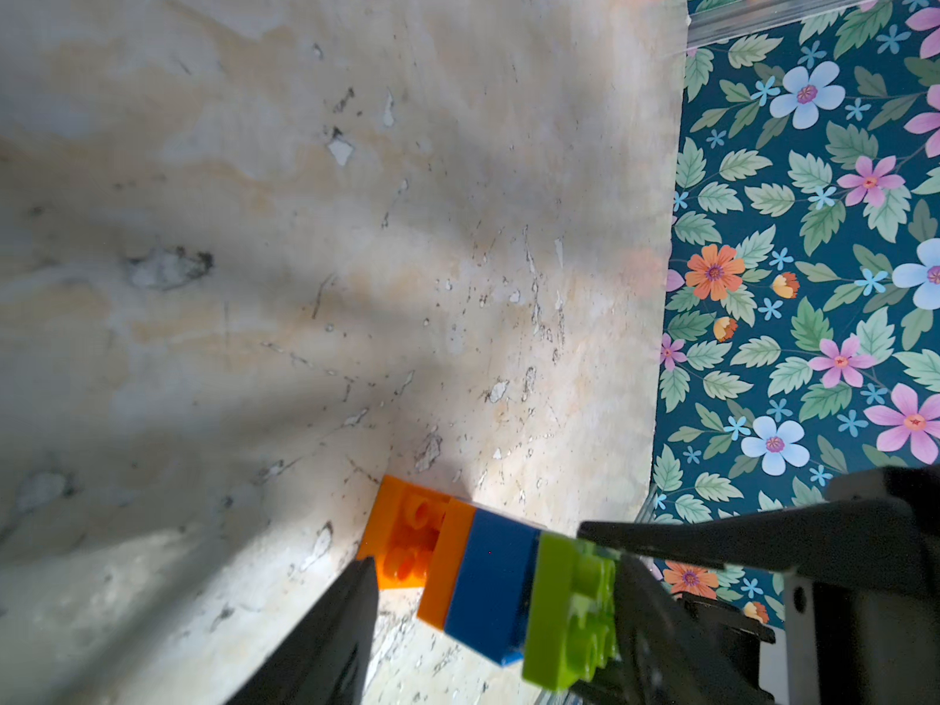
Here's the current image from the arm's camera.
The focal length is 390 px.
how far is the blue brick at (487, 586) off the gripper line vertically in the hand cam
0.01 metres down
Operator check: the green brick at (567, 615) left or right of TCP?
right
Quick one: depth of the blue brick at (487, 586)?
approx. 0.10 metres
